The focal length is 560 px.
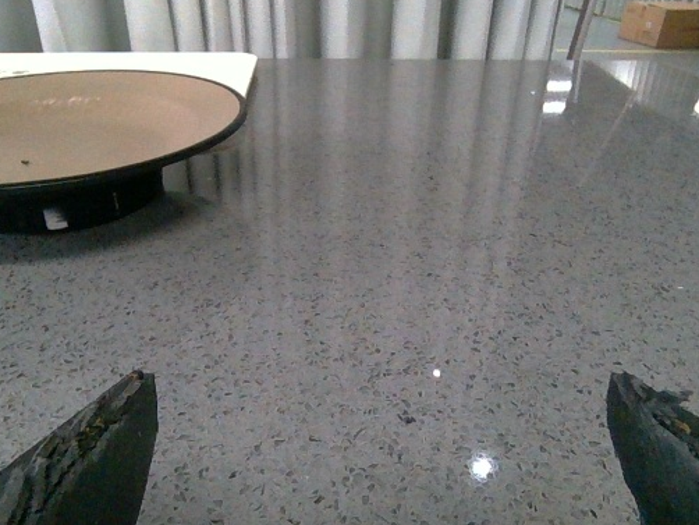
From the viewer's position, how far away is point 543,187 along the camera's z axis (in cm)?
35.9

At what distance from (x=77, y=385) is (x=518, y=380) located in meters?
0.154

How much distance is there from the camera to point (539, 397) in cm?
19.0

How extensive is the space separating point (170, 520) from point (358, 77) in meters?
0.551

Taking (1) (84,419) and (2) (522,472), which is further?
(2) (522,472)

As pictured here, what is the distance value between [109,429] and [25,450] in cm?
10.9

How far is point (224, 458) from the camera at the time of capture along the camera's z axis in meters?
0.162

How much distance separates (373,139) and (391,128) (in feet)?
0.111

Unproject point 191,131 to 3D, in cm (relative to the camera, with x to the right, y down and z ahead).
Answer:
(-9.5, -7.8, 32.7)

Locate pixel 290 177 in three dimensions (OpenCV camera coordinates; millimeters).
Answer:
(-39, -55, 361)

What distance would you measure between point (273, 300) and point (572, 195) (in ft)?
0.687

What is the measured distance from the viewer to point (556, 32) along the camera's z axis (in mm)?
705

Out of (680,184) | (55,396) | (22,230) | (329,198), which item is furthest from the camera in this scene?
(680,184)

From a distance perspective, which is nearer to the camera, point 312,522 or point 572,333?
point 312,522

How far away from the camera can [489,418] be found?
181 mm

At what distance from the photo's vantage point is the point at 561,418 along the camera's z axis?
7.18 inches

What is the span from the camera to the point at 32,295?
0.233m

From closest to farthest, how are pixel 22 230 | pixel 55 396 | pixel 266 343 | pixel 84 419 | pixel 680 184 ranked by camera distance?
pixel 84 419 < pixel 55 396 < pixel 266 343 < pixel 22 230 < pixel 680 184

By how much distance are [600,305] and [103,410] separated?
0.705ft

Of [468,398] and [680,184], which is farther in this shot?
[680,184]

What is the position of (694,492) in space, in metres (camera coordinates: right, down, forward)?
(0.050, 0.033, 0.081)

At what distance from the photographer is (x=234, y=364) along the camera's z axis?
19.9 centimetres

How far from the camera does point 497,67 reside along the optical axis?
27.05 inches
